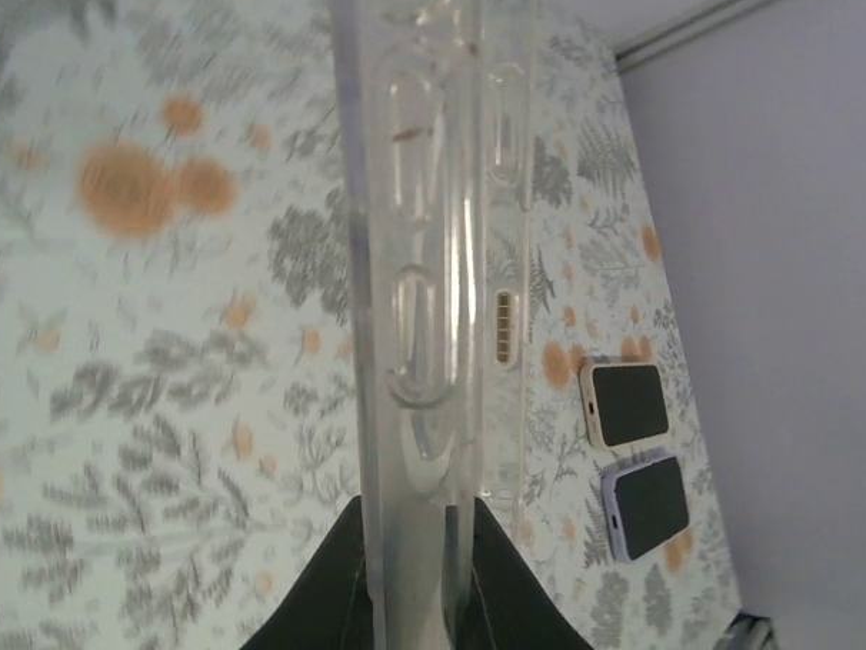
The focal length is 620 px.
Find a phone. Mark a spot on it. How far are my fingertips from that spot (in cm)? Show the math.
Where the fingertips would meet: at (418, 529), depth ≈ 9.5 cm
Phone: at (642, 486), depth ≈ 56.4 cm
Forward = object depth - fingertip depth = 56.4 - 9.5 = 46.9 cm
Right of the fingertips ≈ 21.4 cm
Down from the fingertips ≈ 13.1 cm
Total distance = √(forward² + right² + down²) = √(46.9² + 21.4² + 13.1²) = 53.2 cm
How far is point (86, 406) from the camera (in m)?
0.25
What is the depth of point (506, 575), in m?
0.07
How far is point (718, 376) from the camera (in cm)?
76.3
